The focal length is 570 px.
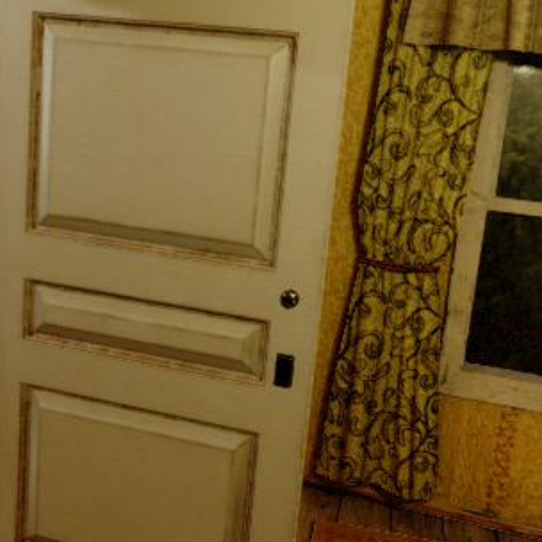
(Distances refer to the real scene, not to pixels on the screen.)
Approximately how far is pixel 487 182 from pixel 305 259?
3.48 ft

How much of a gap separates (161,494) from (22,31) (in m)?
1.54

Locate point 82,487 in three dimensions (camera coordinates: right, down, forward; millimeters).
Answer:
(-627, 706, 2085)

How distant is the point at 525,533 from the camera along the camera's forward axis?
269cm

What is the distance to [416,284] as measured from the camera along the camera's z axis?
93.7 inches

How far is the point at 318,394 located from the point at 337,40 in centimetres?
173

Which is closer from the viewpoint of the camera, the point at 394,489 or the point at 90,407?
the point at 90,407

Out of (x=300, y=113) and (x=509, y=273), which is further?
(x=509, y=273)

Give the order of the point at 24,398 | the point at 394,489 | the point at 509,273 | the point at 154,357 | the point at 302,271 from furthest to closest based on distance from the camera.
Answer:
the point at 394,489 > the point at 509,273 > the point at 24,398 > the point at 154,357 > the point at 302,271

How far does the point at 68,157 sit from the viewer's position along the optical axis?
5.81 ft

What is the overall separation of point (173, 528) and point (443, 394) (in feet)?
4.09

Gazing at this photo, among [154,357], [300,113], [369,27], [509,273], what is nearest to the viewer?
[300,113]

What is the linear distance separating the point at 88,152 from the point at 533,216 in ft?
5.92

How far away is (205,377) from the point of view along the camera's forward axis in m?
1.86

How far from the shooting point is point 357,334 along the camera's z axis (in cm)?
250

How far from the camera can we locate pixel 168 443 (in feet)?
6.42

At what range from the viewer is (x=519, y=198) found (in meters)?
2.38

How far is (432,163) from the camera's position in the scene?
222 cm

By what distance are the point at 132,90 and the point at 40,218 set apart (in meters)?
0.54

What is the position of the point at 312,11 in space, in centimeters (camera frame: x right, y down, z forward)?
(12, -72, 147)

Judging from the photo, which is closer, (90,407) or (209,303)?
(209,303)

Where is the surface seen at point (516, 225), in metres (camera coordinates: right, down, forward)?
(1.06, -0.20, 2.41)

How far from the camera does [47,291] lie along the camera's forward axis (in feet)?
6.35
